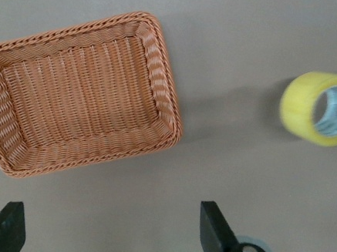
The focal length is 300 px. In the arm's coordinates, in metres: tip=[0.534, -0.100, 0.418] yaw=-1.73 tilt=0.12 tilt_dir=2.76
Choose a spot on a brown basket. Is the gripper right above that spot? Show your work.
Brown basket: at (74, 92)
Spot straight below the gripper: (132, 83)
Gap right in the picture ~ -0.113 m
Gap up in the picture ~ -0.017 m
Picture right, in the arm's axes = (cos(yaw), sin(yaw)) = (cos(-1.73), sin(-1.73)) = (-0.159, -0.987)
Picture up, in the arm's axes = (-sin(yaw), cos(yaw)) = (0.987, -0.159)
Move = gap right * picture right + gap up * picture up = -0.113 * (-0.159, -0.987) + (-0.017) * (0.987, -0.159) = (0.001, 0.114) m
Goal = tip + move = (0.534, -0.100) + (0.001, 0.114) = (0.535, 0.014) m
Length of the move = sqrt(0.001**2 + 0.114**2) = 0.114 m
Lined up (within 0.02 m)? 0.114 >= 0.02, so no
